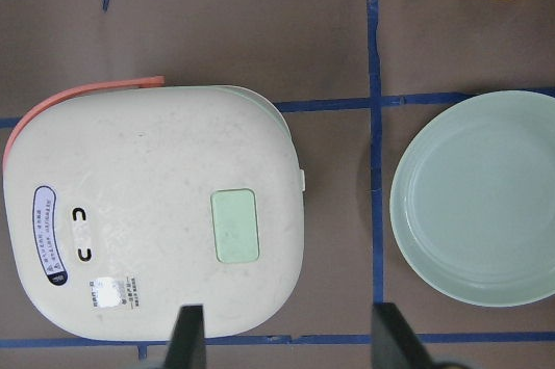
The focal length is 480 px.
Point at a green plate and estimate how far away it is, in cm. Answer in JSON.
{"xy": [485, 204], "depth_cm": 45.0}
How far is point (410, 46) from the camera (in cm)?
43.8
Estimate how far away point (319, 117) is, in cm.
45.5
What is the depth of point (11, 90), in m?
0.474
